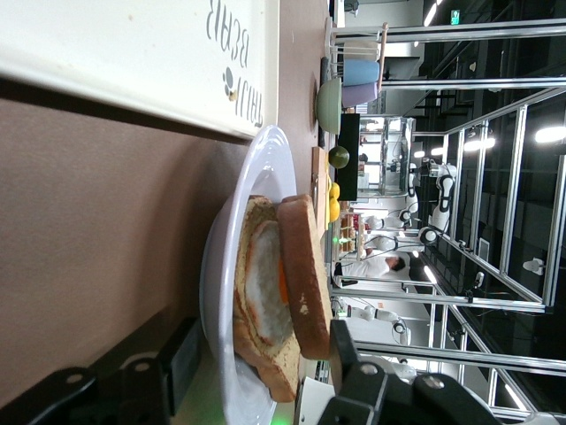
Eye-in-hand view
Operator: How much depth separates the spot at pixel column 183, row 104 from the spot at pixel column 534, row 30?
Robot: 36.3 inches
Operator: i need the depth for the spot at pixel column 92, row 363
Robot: 4.7 inches
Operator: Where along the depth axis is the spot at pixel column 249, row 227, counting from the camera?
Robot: 9.2 inches
